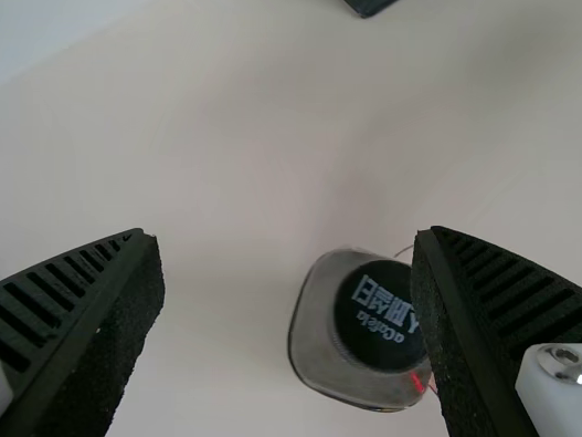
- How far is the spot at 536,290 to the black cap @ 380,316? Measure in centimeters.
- 6.4cm.
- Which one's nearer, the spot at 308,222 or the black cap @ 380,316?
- The black cap @ 380,316.
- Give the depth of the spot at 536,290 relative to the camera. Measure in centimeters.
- 8.9cm.
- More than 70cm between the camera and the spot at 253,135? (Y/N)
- N.
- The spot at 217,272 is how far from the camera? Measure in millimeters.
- 322mm.
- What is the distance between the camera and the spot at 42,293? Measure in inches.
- 3.6in.
